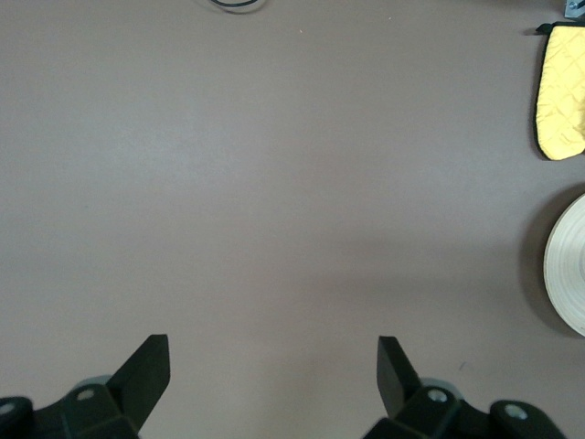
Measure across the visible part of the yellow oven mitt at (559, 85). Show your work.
True span ≈ 22.9 cm
Endpoints: (559, 22), (559, 159)
Span in the image = 159 − 22 = 137 px
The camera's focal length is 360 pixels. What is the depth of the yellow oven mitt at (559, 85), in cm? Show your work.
Depth = focal length × true span / span in the image = 360 × 22.9 / 137 = 60.2 cm
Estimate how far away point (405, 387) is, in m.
0.114
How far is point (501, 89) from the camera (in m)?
0.625
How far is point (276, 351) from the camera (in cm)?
66.1
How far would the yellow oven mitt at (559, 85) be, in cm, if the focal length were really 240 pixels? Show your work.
Depth = focal length × true span / span in the image = 240 × 22.9 / 137 = 40.1 cm
